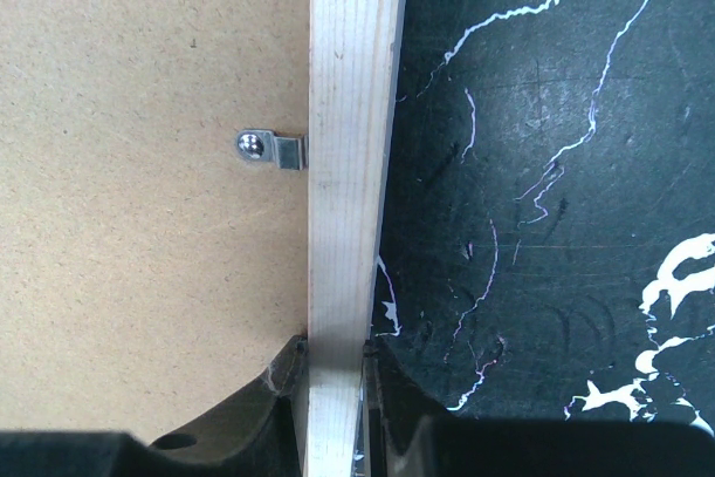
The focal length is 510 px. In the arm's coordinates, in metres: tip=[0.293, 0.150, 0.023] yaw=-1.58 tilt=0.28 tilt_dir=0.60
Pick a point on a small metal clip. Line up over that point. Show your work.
Small metal clip: pixel (261, 145)
Where the gripper would land: (336, 346)
Offset right in the image ≈ -0.019 m
Offset up in the image ≈ 0.057 m
Image right, in the arm's axes = (cos(yaw), sin(yaw)) = (cos(-1.58), sin(-1.58)) = (-0.009, -1.000)
Image up, in the arm's axes = (-sin(yaw), cos(yaw)) = (1.000, -0.009)
Move = offset right × image right + offset up × image up = -0.019 × (-0.009, -1.000) + 0.057 × (1.000, -0.009) = (0.057, 0.018) m
Goal = tip + move = (0.293, 0.150) + (0.057, 0.018) = (0.350, 0.168) m
Distance to move = √(0.057² + 0.018²) = 0.060 m
Lined up before moving (within 0.02 m)? 0.060 ≥ 0.02, so no
